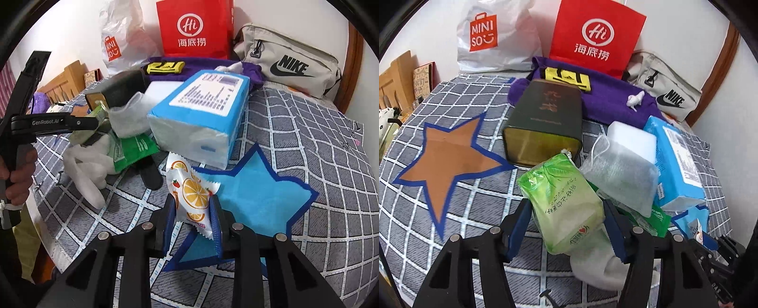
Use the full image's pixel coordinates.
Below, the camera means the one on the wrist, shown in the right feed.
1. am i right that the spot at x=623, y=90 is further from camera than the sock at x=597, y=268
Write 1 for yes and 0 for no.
1
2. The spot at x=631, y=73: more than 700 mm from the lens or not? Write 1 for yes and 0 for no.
0
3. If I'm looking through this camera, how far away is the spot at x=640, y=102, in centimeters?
About 33.3 cm.
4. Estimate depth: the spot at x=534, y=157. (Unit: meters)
About 0.159 m.
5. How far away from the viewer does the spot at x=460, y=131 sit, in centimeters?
About 17.5 cm.
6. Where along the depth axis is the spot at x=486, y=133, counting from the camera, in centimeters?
About 18.5 cm.
